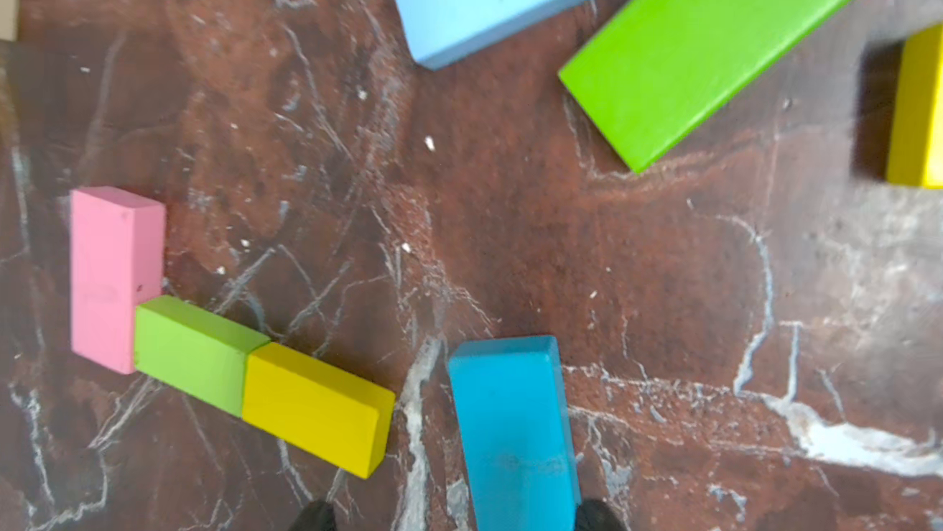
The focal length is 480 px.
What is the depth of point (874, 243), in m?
0.11
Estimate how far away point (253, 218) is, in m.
0.17
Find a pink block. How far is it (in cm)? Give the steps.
Pixel: (115, 219)
Edge pixels: (118, 189), (118, 371)
Apparent span = 371 - 189 = 182 px
Real span ~ 6.4 cm
Depth = focal length * real span / apparent span = 480 * 6.4 / 182 = 16.9 cm
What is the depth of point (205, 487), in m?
0.20
